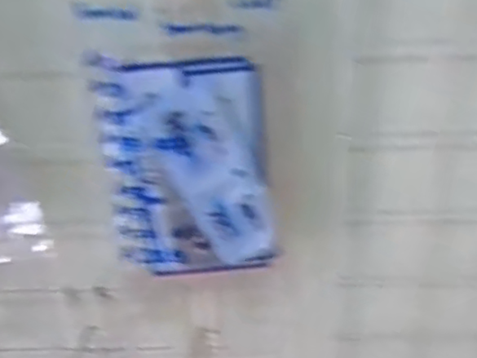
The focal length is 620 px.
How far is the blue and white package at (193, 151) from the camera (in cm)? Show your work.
Edges: (182, 61), (182, 273)
Actual size ≈ 13.1 cm
Size in pixels = 273 - 61 = 212 px
Depth = focal length × actual size / size in pixels = 620 × 13.1 / 212 = 38.3 cm
